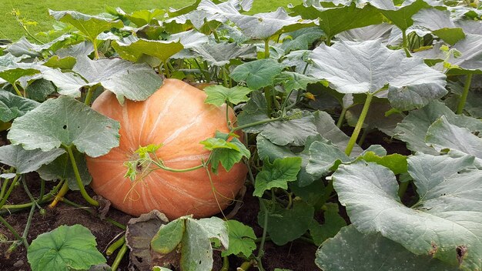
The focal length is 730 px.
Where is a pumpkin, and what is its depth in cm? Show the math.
Pixel: (176, 152)
Edges: (96, 99), (229, 202)
Span in pixels = √((229 - 96)² + (202 - 99)²) = 168 px
Actual span ≈ 60.4 cm
Depth = focal length × actual span / span in pixels = 730 × 60.4 / 168 = 262.5 cm
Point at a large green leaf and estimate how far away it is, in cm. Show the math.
Pixel: (378, 72)
Edges: (312, 55), (446, 91)
Span in pixels = √((446 - 312)² + (91 - 55)²) = 139 px
Actual span ≈ 46.9 cm
Depth = focal length × actual span / span in pixels = 730 × 46.9 / 139 = 246.3 cm
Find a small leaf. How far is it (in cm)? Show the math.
Pixel: (65, 128)
Edges: (11, 125), (118, 132)
Span in pixels = √((118 - 11)² + (132 - 125)²) = 107 px
Actual span ≈ 36.0 cm
Depth = focal length × actual span / span in pixels = 730 × 36.0 / 107 = 245.6 cm
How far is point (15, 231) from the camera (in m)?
2.508
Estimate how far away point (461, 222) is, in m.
1.953
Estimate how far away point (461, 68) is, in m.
2.558
